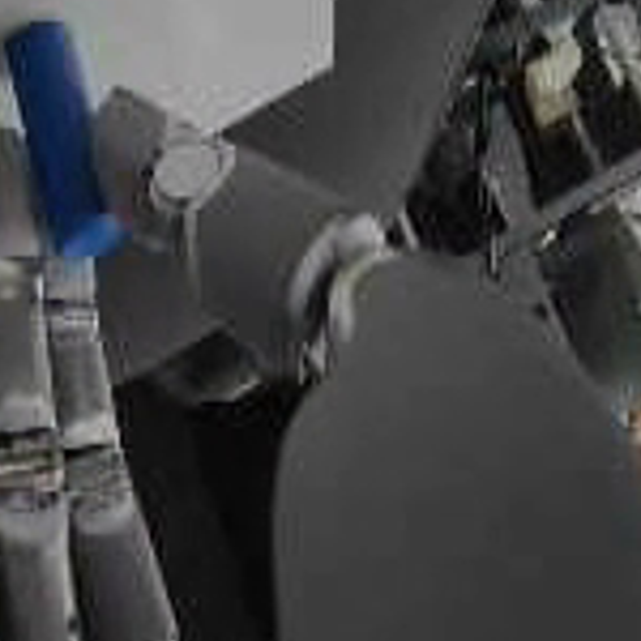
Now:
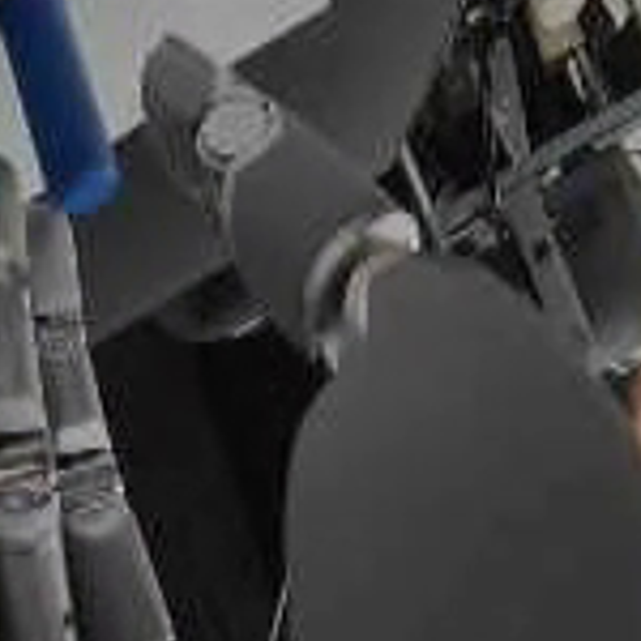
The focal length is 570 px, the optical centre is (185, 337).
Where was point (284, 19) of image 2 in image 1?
[289, 76]
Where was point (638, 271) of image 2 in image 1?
[636, 334]
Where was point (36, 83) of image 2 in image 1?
[40, 129]
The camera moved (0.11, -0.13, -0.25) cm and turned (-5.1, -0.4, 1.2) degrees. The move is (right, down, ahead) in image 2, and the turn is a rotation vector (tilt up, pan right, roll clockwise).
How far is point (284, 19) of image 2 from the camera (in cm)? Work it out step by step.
Same point in image 1: (289, 76)
Lens distortion: too large to triangulate
Depth by eye ≈ 20.3 cm
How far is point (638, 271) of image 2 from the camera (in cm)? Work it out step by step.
Same point in image 1: (636, 334)
Lens distortion: too large to triangulate
Depth by eye ≈ 99.3 cm
